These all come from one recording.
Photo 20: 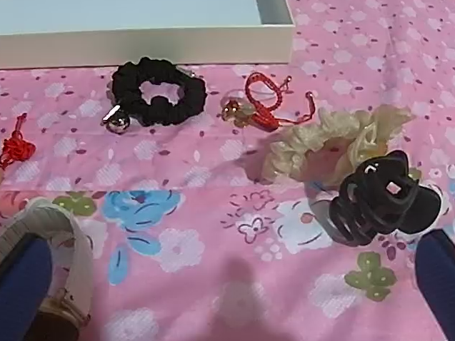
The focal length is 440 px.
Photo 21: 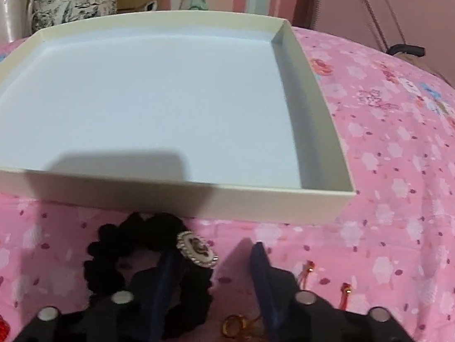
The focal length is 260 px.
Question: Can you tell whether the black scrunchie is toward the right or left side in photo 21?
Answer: left

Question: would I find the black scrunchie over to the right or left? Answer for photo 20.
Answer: left

